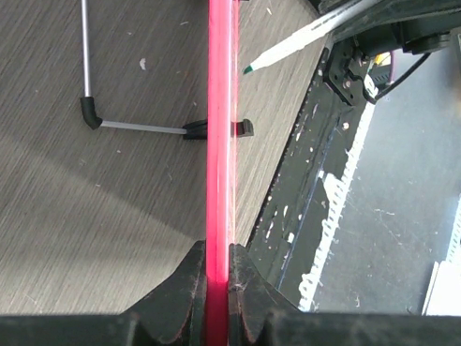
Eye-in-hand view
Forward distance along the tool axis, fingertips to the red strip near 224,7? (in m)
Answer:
The red strip near 224,7: 0.021 m.
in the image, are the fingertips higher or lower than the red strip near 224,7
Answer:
The fingertips are lower in the image.
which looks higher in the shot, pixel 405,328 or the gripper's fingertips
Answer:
The gripper's fingertips are higher in the shot.
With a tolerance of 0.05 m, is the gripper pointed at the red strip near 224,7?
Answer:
no
